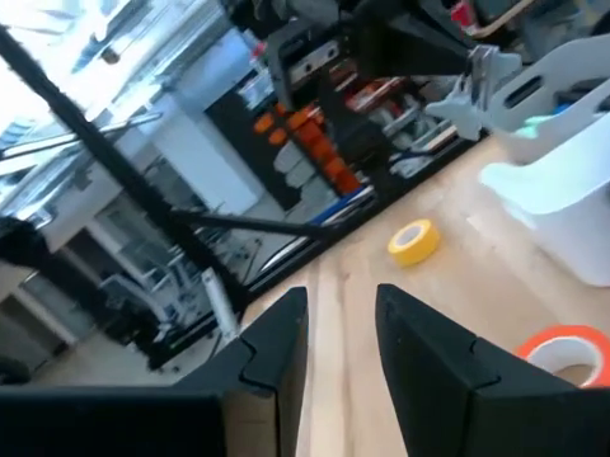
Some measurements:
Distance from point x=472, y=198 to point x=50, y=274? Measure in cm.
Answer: 77.0 centimetres
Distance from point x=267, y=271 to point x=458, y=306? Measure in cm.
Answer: 50.1 centimetres
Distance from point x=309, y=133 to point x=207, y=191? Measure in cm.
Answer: 207.0 centimetres
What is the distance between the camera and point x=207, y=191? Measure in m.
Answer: 4.422 metres
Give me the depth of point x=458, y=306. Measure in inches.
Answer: 15.3 inches
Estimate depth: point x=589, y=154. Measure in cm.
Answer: 37.1 centimetres
